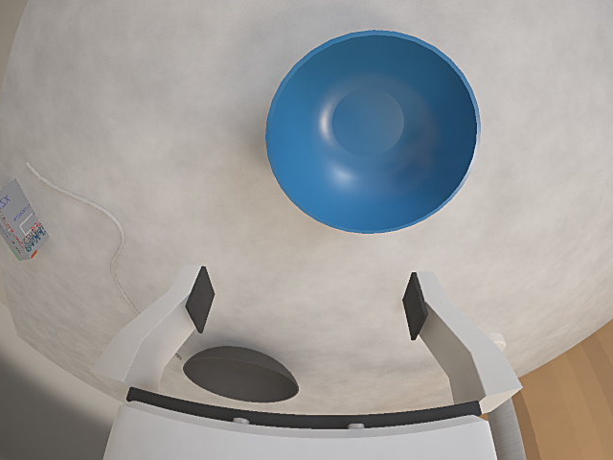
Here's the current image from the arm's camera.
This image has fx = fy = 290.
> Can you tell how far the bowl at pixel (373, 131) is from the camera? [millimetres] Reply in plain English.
Looks like 211 mm.
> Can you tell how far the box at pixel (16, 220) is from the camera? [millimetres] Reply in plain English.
Looks like 247 mm.
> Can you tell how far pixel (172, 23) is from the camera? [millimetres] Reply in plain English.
Looks like 163 mm.
